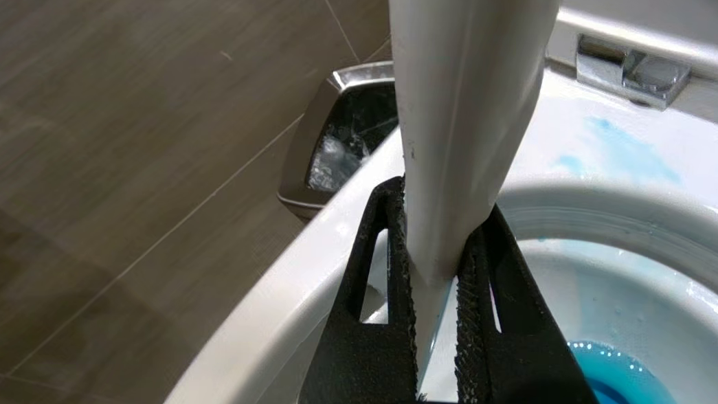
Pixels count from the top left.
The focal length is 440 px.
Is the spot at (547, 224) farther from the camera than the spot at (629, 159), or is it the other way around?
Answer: The spot at (547, 224)
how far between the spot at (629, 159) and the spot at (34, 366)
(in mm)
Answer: ~731 mm
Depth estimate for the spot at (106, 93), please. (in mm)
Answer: ~499 mm
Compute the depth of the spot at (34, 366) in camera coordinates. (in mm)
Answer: ~603 mm
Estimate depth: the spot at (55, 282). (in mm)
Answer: ~564 mm
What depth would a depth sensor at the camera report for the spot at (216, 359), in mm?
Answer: ~275 mm
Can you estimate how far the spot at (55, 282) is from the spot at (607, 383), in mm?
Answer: ~618 mm
